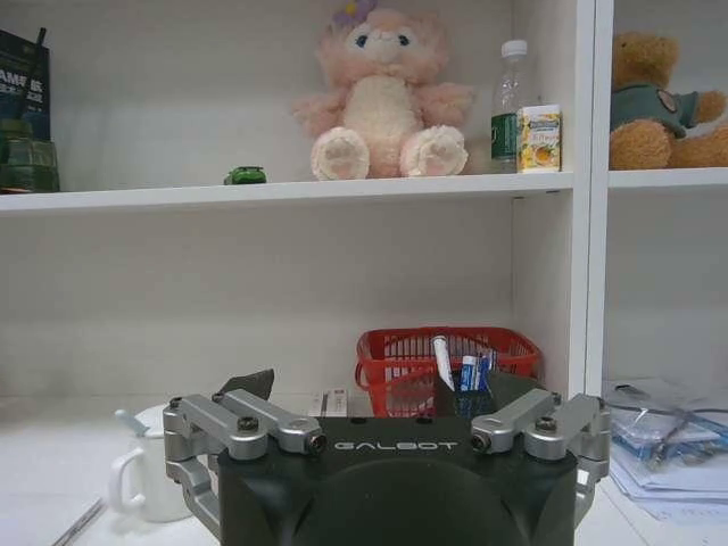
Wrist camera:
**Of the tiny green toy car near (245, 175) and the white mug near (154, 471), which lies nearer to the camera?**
The white mug

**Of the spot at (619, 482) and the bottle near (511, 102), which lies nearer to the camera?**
The spot at (619, 482)

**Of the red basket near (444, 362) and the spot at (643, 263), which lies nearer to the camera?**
The red basket near (444, 362)

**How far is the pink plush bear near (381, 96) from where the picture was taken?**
About 59.1 centimeters

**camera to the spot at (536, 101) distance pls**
About 57.4 centimeters

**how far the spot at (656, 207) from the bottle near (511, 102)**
About 34.1 centimeters

